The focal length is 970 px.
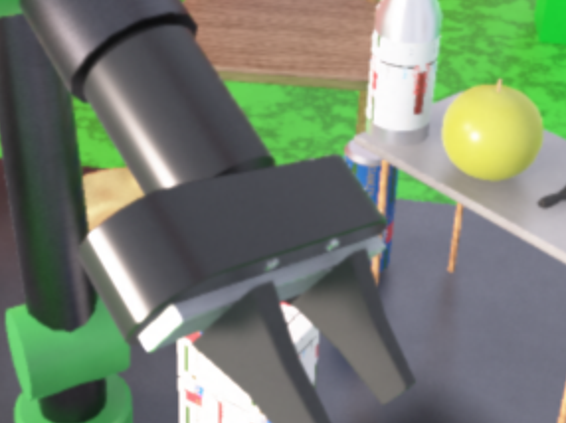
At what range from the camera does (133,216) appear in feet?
0.913

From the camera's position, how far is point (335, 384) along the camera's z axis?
841 mm

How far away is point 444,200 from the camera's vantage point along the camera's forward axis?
90.09 inches

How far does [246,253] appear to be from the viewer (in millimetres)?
289

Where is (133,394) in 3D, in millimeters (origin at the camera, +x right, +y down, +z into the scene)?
(-124, 151, 825)

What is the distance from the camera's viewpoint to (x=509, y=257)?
0.999 meters

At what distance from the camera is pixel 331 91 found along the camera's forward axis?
2744 mm

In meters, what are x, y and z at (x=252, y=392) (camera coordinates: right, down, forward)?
(-0.009, 0.054, 0.297)

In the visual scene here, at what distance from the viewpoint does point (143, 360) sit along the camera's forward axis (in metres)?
0.858

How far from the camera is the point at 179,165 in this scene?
0.314 m

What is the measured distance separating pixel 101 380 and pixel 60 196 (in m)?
0.162
